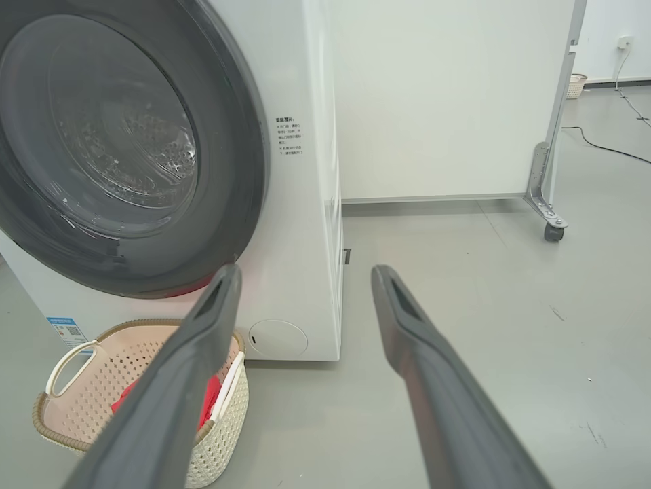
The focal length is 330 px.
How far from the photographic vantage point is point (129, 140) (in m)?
0.424

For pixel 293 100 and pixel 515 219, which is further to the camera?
pixel 515 219

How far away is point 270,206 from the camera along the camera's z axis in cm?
41.9

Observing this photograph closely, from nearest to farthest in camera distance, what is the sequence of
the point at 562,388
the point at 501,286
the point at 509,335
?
the point at 562,388
the point at 509,335
the point at 501,286

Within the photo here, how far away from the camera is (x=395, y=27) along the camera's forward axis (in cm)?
77.1

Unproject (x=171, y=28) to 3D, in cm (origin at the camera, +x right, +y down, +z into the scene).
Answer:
(-14.3, -20.2, 29.4)

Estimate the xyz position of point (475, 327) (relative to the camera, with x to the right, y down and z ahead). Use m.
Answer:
(0.285, 0.158, 0.672)

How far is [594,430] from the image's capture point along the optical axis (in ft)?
1.608

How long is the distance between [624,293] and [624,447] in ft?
1.224

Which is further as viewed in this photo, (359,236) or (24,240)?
(359,236)

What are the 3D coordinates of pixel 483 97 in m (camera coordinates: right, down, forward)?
(0.386, -0.360, 0.849)

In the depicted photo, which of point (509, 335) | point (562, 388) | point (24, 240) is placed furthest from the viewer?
point (509, 335)

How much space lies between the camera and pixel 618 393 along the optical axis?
536 millimetres

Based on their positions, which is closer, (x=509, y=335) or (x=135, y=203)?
(x=135, y=203)

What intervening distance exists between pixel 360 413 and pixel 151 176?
470mm

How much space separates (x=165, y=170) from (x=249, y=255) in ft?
0.543

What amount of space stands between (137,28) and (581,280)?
0.920 metres

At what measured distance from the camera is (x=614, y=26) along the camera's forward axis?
7.285 feet

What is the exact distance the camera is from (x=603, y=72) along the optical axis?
2381mm

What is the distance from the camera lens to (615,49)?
230.0 cm

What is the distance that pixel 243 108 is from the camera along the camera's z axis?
1.059 feet

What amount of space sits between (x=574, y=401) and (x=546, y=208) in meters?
0.572

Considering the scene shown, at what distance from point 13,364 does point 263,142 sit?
76.4 cm
